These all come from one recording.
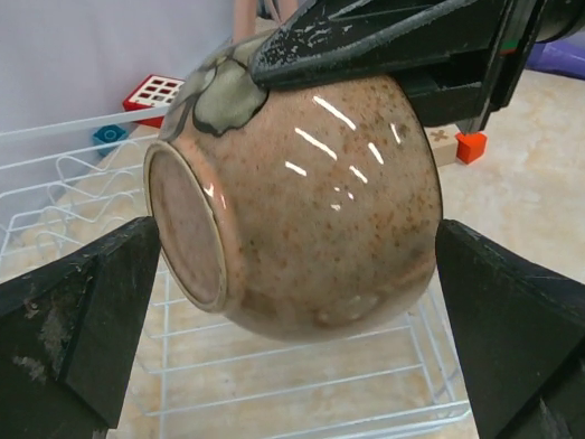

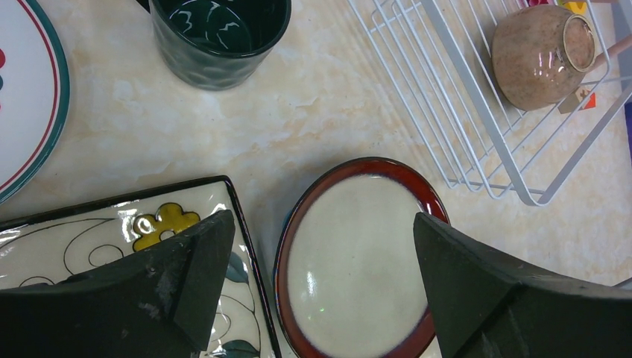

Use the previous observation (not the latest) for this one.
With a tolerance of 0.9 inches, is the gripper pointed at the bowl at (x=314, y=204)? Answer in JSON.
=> {"value": true}
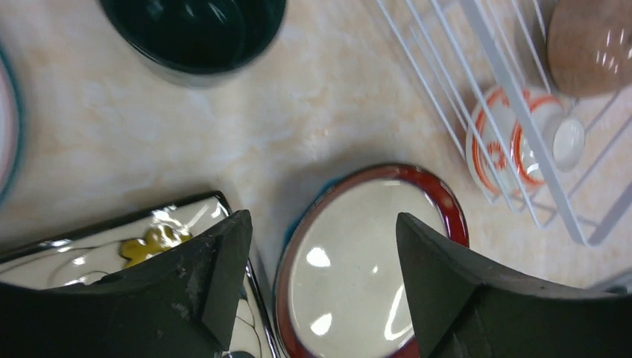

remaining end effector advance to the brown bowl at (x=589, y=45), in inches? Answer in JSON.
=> {"value_in": 8.2}
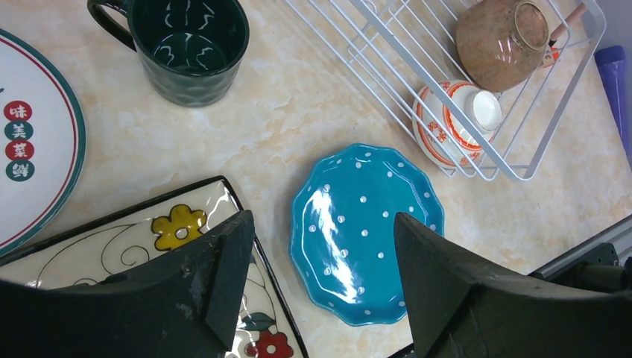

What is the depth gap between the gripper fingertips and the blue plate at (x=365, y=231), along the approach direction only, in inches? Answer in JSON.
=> {"value_in": 4.3}
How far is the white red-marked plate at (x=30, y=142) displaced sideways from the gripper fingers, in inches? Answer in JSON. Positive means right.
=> {"right_in": -9.5}
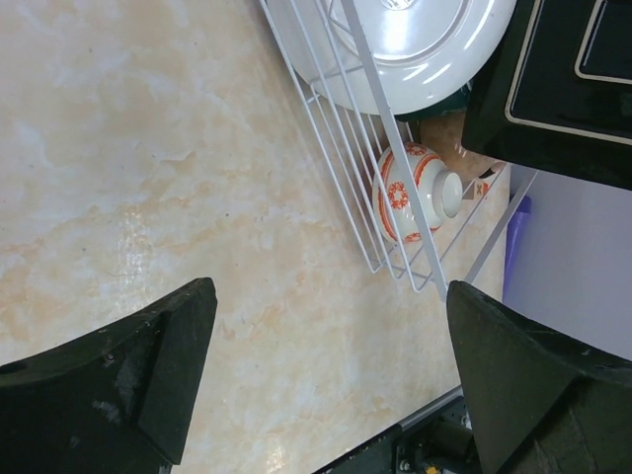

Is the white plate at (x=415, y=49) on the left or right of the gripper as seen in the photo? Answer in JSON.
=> {"value": "right"}
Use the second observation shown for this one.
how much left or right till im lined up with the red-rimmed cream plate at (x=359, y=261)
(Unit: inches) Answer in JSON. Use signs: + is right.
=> {"right_in": 1.4}
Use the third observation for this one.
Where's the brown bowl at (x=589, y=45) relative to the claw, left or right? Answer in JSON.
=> {"value": "right"}
